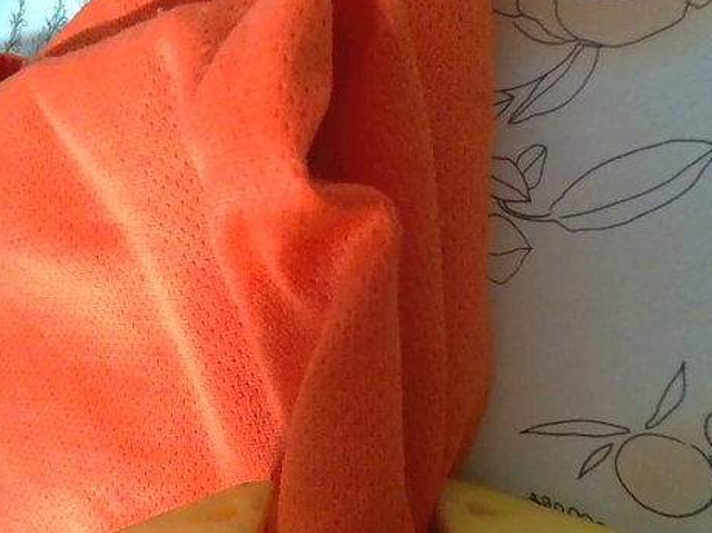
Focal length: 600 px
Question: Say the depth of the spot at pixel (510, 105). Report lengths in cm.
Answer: 8.4 cm

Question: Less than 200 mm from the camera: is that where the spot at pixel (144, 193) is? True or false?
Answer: true

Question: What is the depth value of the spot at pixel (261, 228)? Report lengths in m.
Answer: 0.071 m

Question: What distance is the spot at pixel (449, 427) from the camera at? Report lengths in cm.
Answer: 8.3 cm

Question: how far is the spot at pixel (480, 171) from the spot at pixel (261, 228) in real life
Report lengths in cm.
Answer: 3.0 cm

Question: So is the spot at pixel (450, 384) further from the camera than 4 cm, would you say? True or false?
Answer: true

